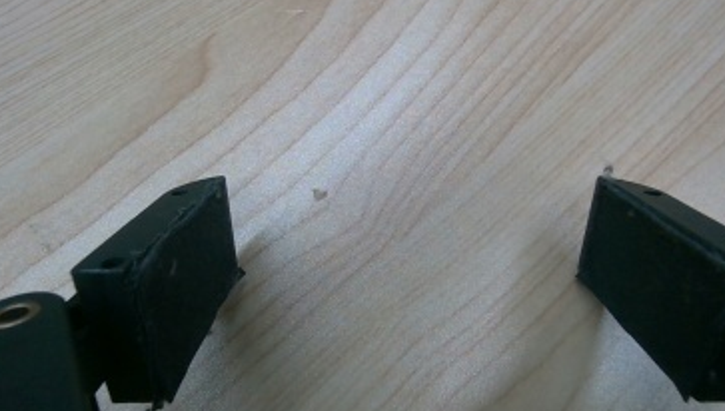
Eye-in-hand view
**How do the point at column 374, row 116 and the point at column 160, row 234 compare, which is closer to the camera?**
the point at column 160, row 234

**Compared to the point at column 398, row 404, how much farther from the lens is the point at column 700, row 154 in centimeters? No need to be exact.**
2 cm

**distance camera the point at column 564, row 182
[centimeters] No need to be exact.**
12 cm

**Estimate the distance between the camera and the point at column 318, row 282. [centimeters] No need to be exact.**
11 cm

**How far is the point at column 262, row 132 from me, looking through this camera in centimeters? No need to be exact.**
13 cm

